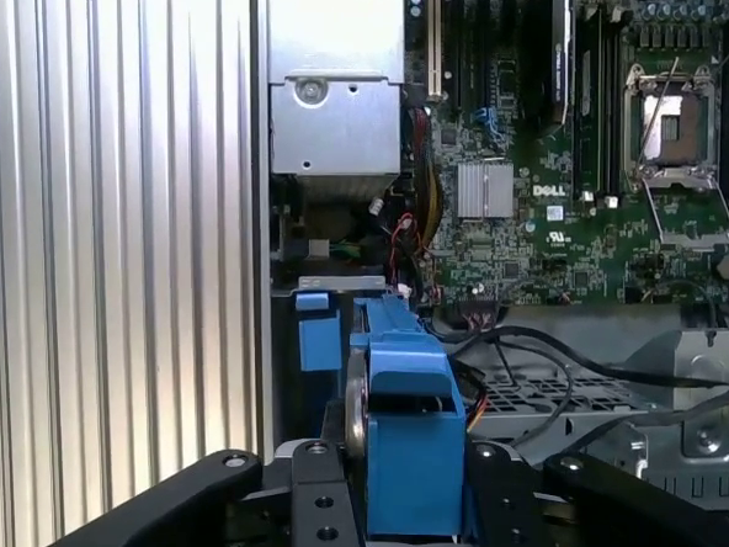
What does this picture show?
A robot gripper holds a blue plastic part over an open computer with a green Dell motherboard, a metal box and loose cables, beside a ribbed metal surface.
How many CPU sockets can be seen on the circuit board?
Just one
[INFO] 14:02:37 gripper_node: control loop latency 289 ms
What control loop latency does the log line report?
The log line reports a control loop latency of 289 ms.
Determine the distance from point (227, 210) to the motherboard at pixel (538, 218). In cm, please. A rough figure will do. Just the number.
25
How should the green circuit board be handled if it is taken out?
By its edges, while grounded against static
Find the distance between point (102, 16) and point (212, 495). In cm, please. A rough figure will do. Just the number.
42
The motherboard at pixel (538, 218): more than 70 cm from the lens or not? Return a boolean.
false
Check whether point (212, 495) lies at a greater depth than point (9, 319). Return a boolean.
false
